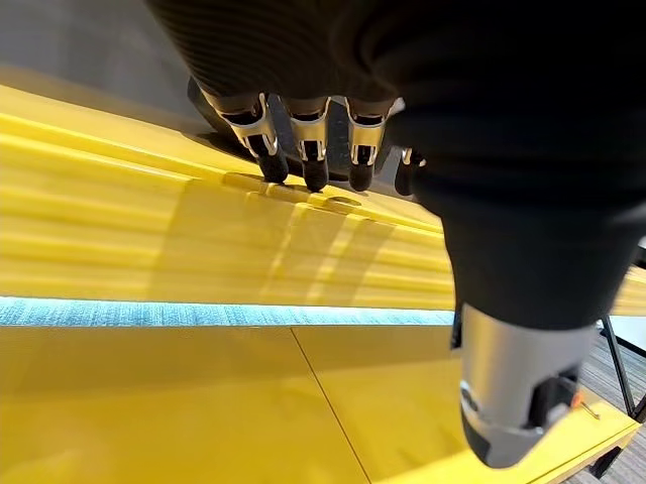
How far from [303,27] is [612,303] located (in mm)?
82

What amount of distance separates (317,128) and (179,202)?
72mm

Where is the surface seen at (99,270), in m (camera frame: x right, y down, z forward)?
(-0.084, 0.004, 0.116)

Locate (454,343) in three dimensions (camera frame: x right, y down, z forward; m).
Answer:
(0.032, 0.021, 0.081)

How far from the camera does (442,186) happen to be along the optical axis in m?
0.061

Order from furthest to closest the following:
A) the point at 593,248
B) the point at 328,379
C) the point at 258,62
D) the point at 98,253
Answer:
the point at 328,379 > the point at 98,253 > the point at 258,62 > the point at 593,248

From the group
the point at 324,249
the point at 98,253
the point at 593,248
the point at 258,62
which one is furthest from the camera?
the point at 324,249

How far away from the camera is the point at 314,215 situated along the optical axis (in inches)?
5.97

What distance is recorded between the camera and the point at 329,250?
0.536 ft

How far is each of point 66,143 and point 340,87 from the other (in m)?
0.087

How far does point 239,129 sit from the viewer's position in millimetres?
131

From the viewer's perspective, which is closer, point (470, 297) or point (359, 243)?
point (470, 297)

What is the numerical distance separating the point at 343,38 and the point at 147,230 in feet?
0.314

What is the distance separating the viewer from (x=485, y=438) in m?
0.077

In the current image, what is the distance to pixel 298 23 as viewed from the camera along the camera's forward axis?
0.066 m

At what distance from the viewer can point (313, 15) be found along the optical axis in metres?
0.063

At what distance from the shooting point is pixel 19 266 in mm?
103

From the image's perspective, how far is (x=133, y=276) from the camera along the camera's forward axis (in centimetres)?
12.2

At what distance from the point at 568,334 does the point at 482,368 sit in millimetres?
19

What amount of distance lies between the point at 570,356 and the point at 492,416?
23 millimetres

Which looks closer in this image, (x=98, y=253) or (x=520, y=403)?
(x=520, y=403)

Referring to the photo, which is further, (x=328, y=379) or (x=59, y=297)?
(x=328, y=379)

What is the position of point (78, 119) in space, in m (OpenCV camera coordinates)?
(-0.105, -0.059, 0.132)
